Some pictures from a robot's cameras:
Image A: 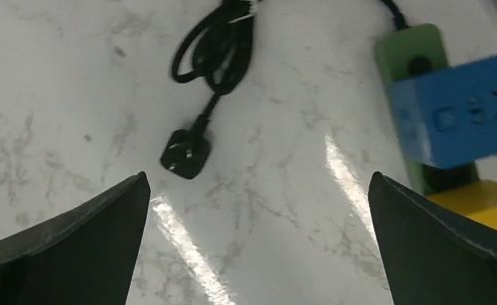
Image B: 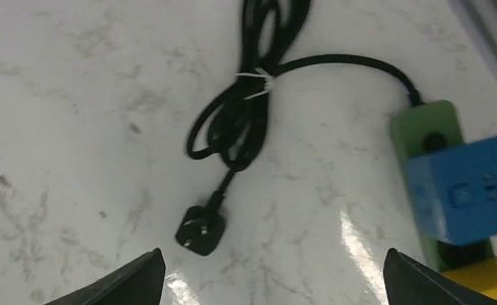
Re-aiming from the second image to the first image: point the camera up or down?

Down.

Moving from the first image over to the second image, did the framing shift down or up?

Up.

